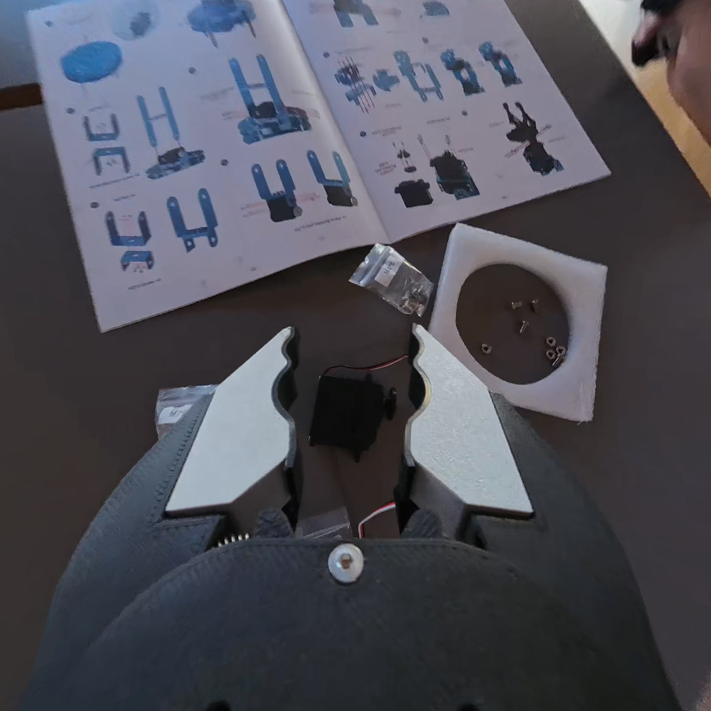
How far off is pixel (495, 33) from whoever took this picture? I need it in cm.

Pixel (495, 33) sits about 28.2 cm away.

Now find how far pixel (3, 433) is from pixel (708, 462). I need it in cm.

roughly 46.0 cm

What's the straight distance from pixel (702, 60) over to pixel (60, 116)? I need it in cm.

About 48.4 cm, straight-line.

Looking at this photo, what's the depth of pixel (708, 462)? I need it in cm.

Looks like 21.0 cm.

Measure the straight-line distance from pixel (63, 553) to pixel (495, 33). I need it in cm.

I get 52.3 cm.

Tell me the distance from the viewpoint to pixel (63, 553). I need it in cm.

The depth is 16.8 cm.

